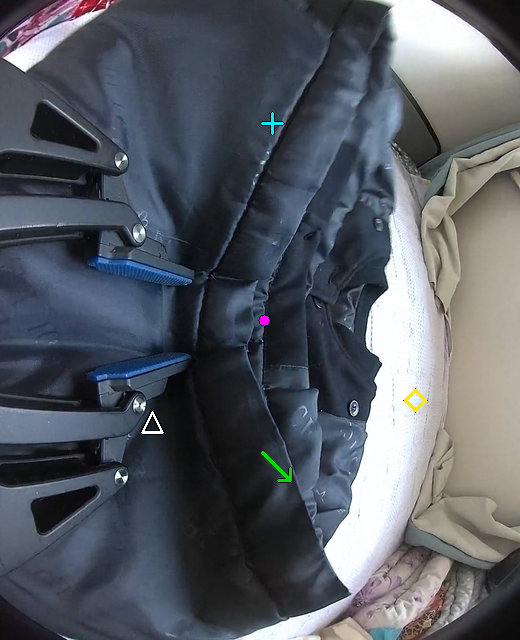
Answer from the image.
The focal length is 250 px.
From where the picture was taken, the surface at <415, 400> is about 14.1 inches away.
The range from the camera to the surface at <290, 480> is 3.3 inches.
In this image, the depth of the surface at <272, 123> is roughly 3.4 inches.
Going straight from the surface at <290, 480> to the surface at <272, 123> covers 6.1 inches.
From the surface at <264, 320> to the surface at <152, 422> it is 3.3 inches.
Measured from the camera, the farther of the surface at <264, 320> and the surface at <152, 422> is the surface at <264, 320>.
